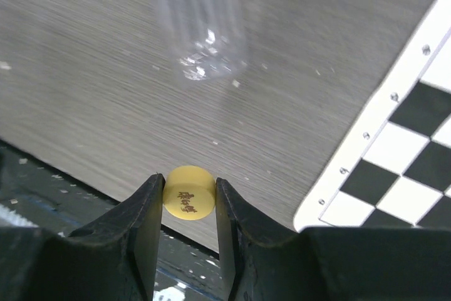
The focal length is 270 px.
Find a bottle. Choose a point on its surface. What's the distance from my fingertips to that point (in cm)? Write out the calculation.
Where the fingertips would meet: at (188, 182), depth ~ 14.9 cm
Bottle: at (201, 23), depth ~ 24.1 cm
Ahead = object depth - fingertip depth = 24.1 - 14.9 = 9.2 cm
Right of the fingertips ~ 0.9 cm
Down from the fingertips ~ -13.1 cm
Straight-line distance = sqrt(ahead**2 + right**2 + down**2) = sqrt(9.2**2 + 0.9**2 + (-13.1)**2) = 16.0 cm
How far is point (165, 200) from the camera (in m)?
0.14
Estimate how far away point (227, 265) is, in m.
0.09
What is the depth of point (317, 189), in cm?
26.3
